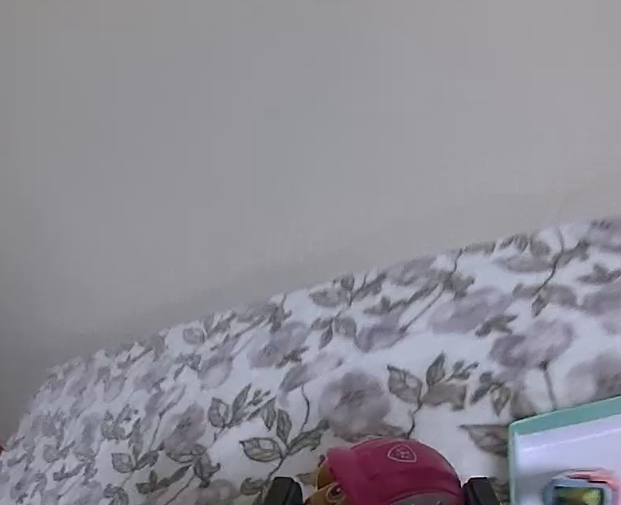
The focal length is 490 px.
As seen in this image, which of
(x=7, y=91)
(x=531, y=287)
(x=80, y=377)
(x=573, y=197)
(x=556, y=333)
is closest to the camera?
(x=556, y=333)

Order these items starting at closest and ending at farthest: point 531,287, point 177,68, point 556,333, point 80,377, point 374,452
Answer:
point 374,452 < point 556,333 < point 531,287 < point 177,68 < point 80,377

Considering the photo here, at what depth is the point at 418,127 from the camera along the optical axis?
0.47 m

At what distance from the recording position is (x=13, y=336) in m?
0.91

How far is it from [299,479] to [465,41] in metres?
0.41

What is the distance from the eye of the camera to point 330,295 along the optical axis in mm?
548

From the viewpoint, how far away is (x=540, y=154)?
1.445 feet

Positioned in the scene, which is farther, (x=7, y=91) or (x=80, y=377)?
(x=80, y=377)

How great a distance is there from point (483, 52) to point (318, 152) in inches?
7.78

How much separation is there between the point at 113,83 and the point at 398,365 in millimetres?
459

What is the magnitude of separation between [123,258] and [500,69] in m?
0.55

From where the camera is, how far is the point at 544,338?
350 millimetres

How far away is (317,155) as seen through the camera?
1.694 ft

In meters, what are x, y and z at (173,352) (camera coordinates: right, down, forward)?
(-0.185, 0.127, 0.634)

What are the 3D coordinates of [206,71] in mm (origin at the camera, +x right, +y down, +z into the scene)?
(-115, -200, 501)

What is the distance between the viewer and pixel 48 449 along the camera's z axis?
62.4 cm

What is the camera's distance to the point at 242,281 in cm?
64.1

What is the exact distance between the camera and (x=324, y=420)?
0.40 m

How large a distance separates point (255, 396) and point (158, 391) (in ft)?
0.57

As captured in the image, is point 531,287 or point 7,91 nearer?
point 531,287

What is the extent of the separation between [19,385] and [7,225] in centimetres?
51.8

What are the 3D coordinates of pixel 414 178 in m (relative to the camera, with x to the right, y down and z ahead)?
(0.104, -0.078, 0.494)
